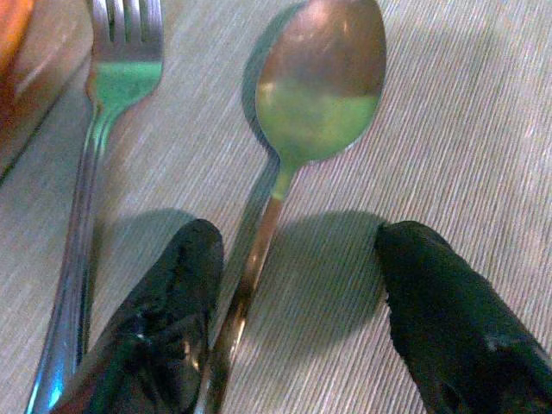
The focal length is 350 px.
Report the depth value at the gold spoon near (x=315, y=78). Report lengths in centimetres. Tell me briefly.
The gold spoon near (x=315, y=78) is at a depth of 11.2 cm.
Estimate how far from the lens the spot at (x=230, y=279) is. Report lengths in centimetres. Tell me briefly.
The spot at (x=230, y=279) is at a depth of 10.1 cm.
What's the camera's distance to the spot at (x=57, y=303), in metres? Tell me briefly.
The distance between the lens and the spot at (x=57, y=303) is 0.095 m.
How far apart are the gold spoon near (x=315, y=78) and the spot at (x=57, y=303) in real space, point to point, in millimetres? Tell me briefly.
The 3D distance between the gold spoon near (x=315, y=78) and the spot at (x=57, y=303) comes to 100 mm.
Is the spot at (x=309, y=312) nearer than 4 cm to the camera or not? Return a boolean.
false
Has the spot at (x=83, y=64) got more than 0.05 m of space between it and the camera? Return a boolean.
true
